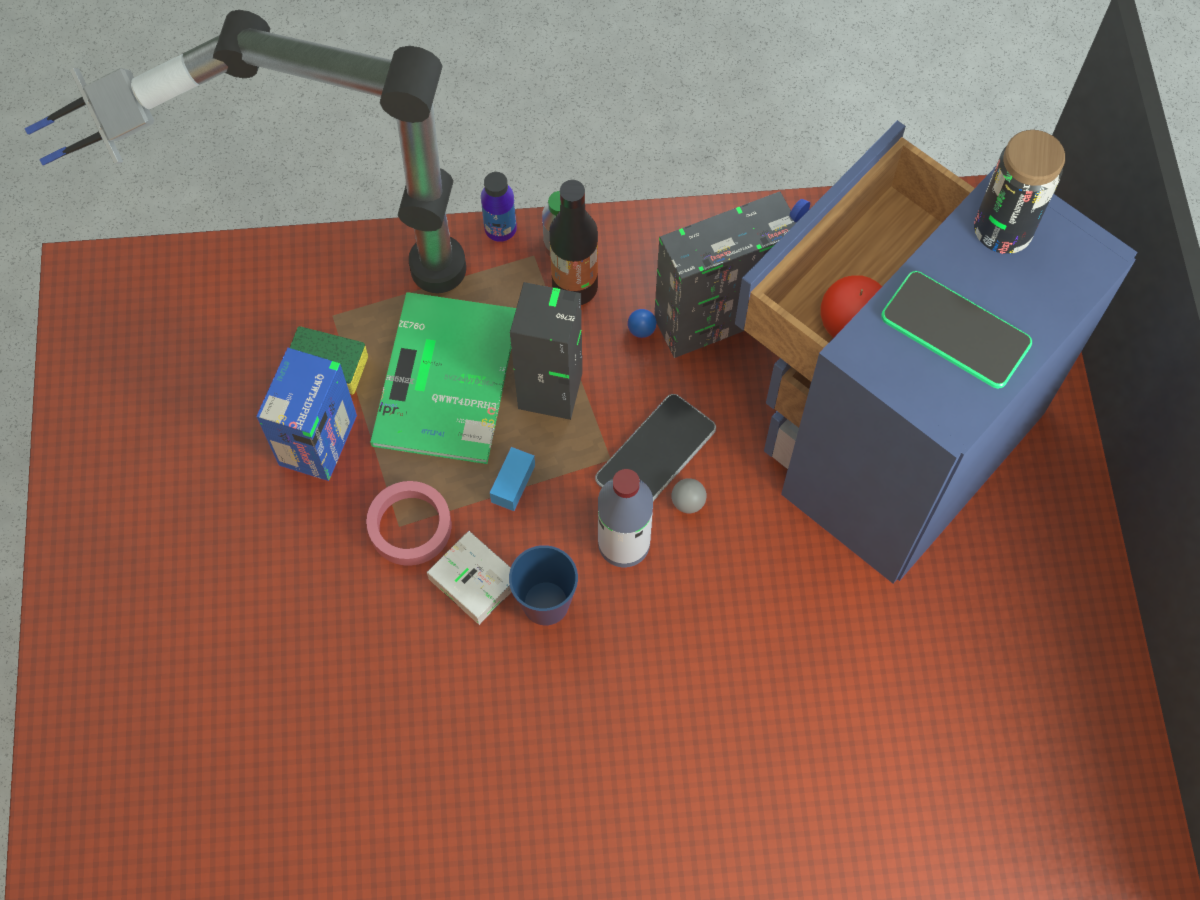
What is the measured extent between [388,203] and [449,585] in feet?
4.893

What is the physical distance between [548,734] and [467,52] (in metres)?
1.913

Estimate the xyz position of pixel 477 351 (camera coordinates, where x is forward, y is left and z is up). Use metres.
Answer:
(2.113, 0.157, 0.126)

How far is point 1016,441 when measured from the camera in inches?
80.01

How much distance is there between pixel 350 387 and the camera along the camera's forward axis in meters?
2.083

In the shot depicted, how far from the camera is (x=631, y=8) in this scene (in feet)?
11.422

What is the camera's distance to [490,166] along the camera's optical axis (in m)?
3.326

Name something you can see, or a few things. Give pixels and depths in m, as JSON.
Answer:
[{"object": "cup", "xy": [543, 583], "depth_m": 1.999}]

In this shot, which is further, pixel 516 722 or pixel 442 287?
pixel 442 287

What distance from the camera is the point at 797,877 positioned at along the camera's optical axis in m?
1.865

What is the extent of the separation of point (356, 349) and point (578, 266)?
0.983 feet

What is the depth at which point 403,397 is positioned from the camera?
208.7cm

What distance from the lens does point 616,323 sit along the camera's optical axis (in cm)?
214.4

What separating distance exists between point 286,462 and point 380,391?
15.3 centimetres

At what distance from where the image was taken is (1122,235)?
1.949 m

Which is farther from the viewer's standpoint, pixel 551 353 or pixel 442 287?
pixel 442 287

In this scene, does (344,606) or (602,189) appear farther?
(602,189)

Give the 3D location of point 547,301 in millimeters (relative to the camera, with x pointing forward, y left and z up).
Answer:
(1916, 61, 172)
